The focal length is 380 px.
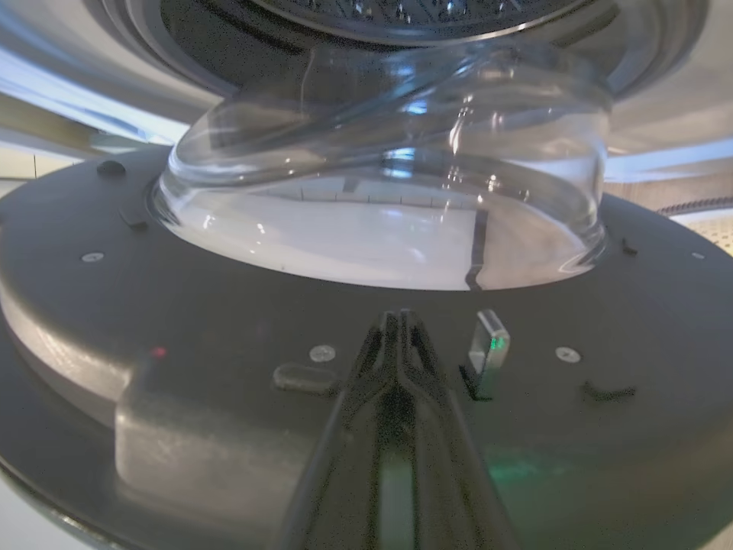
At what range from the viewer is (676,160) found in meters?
0.344

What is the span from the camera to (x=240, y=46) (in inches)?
10.93

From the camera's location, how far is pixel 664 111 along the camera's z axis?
0.860 feet

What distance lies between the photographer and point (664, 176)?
415 mm

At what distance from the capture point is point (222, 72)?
0.947ft

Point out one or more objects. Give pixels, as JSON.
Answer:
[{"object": "steel drum", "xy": [411, 12]}]

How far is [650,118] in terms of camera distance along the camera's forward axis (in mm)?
283

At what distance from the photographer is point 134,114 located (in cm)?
39.0

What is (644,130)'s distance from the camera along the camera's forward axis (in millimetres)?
308
